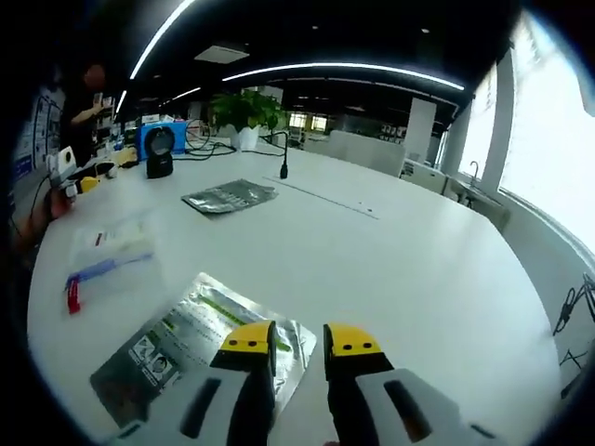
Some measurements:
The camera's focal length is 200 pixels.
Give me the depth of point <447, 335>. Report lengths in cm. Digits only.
13.7
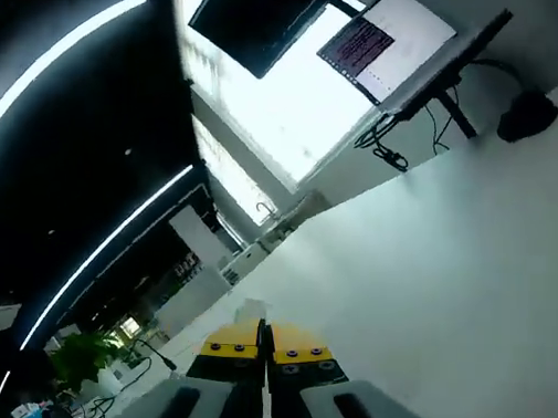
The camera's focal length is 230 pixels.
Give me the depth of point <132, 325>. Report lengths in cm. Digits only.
385.6
